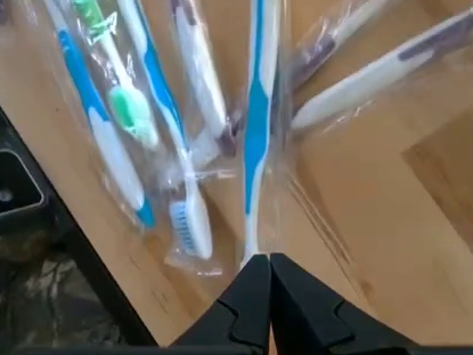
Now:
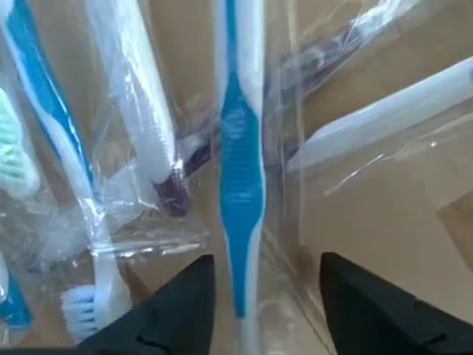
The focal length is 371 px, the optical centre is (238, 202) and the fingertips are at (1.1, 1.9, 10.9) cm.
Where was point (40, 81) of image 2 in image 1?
[158, 88]
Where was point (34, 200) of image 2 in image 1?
[156, 150]
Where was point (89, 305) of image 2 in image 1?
[182, 209]
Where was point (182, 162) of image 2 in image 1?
[231, 126]
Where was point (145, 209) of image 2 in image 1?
[211, 153]
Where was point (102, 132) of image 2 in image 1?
[189, 113]
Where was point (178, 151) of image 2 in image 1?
[228, 120]
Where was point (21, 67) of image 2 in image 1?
[150, 81]
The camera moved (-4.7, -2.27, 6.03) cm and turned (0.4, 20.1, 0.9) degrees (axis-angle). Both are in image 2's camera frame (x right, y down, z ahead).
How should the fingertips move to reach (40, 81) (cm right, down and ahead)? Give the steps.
Match in image 1: (158, 88)
Lens distortion: small
With the camera's turn undone = (158, 88) rotated by (-0.4, -20.1, -0.9) degrees = (2, 76)
Shift in x = 2 - 40 = -38 px
Pixels from centre = 2 - 238 = -236 px
Depth = (focal length * move right - pixels from centre * move ahead) / shift = (371 * (-4.7) - (-236) * 6.03) / (-38) = (-1743.7 - (-1423.08)) / (-38) = -320.62 / (-38) = 8.4 cm
Right of the camera = (x - centre x) * depth / focal length = (40 - 238) * 8.4 / 371 = -4.5 cm
Down from the camera = (y - centre y) * depth / focal length = (81 - 202) * 8.4 / 371 = -2.7 cm
Offset = (right, down, depth) - fingertips = (-4.5, -2.7, 8.4) - (1.1, 1.9, 10.9) = (-5.6, -4.6, -2.5) cm
Is that point where the fingertips would close? no
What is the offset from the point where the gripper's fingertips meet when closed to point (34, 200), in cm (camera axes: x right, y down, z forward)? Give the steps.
Match in image 1: (156, 150)
Lens distortion: small
With the camera's turn undone = (156, 150) rotated by (-0.4, -20.1, -0.9) degrees = (0, 147)
Shift in y = 147 - 200 = -53 px
Pixels from centre = 147 - 202 = -55 px
Depth = (focal length * move down - pixels from centre * move ahead) / shift = (371 * (-2.27) - (-55) * 6.03) / (-53) = (-842.17 - (-331.65)) / (-53) = -510.52 / (-53) = 9.6 cm
Right of the camera = (x - centre x) * depth / focal length = (34 - 238) * 9.6 / 371 = -5.3 cm
Down from the camera = (y - centre y) * depth / focal length = (200 - 202) * 9.6 / 371 = -0.1 cm
Offset = (right, down, depth) - fingertips = (-5.3, -0.1, 9.6) - (1.1, 1.9, 10.9) = (-6.4, -2.0, -1.3) cm
Is that point where the fingertips would close? no
